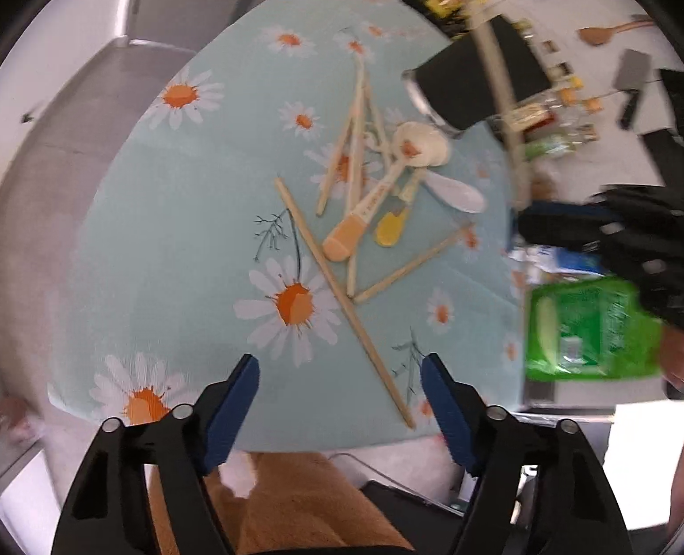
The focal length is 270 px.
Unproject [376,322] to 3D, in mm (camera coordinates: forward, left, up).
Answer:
(176, -23, -29)

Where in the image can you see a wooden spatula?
[606, 33]

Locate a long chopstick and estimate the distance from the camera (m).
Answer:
(342,299), 0.163 m

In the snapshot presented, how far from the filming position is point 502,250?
0.316 m

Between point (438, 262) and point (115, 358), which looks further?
point (438, 262)

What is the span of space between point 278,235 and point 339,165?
74 millimetres

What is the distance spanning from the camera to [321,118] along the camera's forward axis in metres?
0.183

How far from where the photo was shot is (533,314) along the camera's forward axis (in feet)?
1.084

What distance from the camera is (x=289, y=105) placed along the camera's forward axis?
6.67 inches

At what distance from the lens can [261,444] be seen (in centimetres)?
12.1

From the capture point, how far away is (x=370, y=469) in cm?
115.9

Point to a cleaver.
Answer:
(631, 81)

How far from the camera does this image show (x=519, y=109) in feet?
1.153

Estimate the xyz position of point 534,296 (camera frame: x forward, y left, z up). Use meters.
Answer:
(0.341, -0.294, -0.025)

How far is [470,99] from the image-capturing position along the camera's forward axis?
239 millimetres

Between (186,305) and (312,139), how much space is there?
5.39 inches

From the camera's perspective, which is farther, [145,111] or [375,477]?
[375,477]

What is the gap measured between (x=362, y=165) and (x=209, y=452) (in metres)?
0.199

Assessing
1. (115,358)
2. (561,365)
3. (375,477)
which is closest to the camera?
(115,358)

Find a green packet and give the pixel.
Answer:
[594,330]

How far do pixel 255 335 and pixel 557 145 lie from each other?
0.547m
